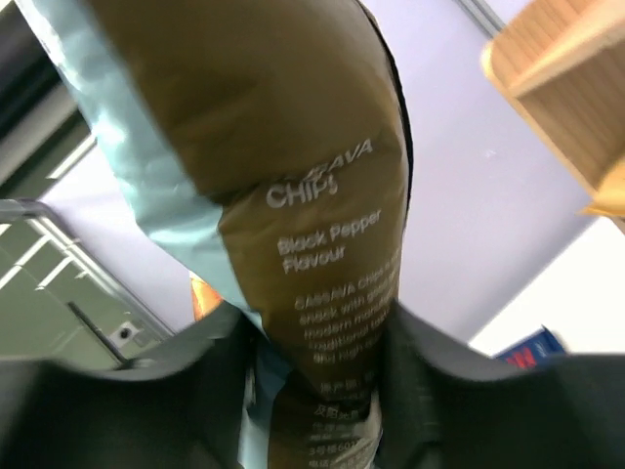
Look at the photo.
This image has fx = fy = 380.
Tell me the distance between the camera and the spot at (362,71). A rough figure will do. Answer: 87 millimeters
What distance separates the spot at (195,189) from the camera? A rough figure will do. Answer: 85 millimeters
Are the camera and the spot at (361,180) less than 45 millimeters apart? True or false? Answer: false
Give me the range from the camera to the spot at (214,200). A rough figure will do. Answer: 86 millimeters
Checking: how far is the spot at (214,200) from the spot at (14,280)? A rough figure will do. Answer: 2910 millimeters
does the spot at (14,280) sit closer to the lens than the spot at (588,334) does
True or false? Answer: false
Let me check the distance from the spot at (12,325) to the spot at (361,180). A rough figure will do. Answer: 2994 millimeters
